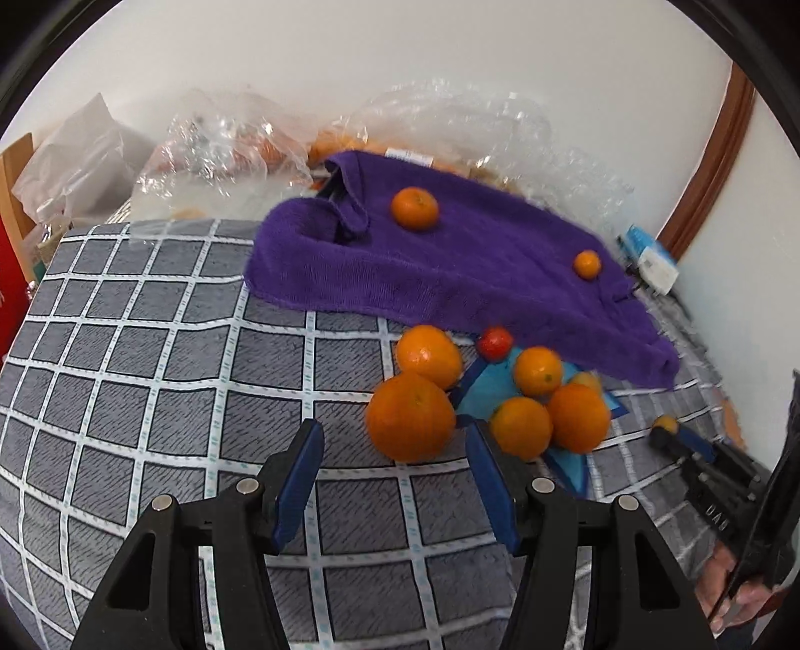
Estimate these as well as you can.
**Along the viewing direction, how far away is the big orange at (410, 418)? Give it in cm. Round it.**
It's roughly 12 centimetres from the lens.

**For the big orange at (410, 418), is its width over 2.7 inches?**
no

